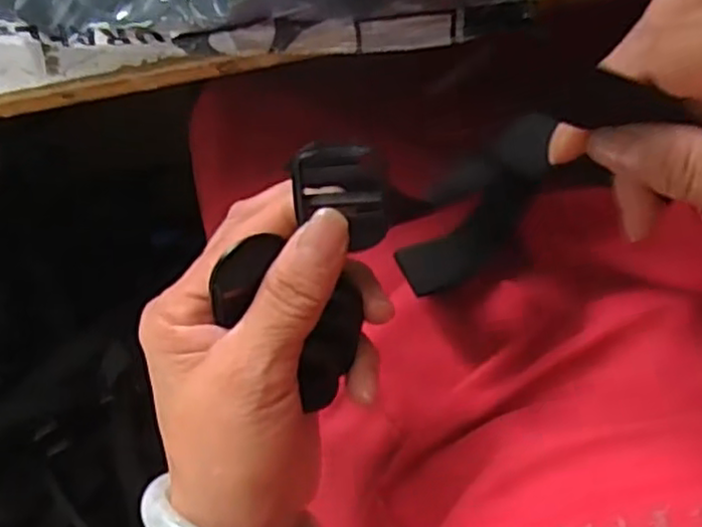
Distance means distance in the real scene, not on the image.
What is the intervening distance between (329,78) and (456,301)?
0.142m

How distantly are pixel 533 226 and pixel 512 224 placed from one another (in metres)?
0.010

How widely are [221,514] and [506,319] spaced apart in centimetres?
16.7

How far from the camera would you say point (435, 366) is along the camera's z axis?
33.6 cm

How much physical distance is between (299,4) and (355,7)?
0.081 feet

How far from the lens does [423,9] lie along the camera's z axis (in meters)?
0.320

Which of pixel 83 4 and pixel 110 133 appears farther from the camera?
pixel 110 133

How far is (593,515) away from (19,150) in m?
0.780

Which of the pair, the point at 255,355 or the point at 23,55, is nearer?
the point at 255,355

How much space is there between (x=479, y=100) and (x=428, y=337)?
123 mm

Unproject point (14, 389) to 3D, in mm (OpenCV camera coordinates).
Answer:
(-324, 122, 688)

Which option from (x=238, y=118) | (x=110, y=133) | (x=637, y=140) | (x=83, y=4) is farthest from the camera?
(x=110, y=133)

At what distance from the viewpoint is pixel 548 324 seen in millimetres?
333

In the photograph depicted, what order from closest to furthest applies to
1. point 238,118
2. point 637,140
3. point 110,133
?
point 637,140 → point 238,118 → point 110,133

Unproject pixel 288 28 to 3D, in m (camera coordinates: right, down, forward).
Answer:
(-0.028, -0.105, 0.318)

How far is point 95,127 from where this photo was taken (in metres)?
0.915

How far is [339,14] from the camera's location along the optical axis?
12.28 inches

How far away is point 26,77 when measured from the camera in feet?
1.122

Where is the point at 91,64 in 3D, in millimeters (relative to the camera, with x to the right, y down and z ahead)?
(-123, -94, 339)

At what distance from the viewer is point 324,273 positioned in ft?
0.770

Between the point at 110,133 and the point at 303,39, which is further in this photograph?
the point at 110,133

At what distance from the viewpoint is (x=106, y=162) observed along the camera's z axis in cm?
92.9

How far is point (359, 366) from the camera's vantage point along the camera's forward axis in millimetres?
263
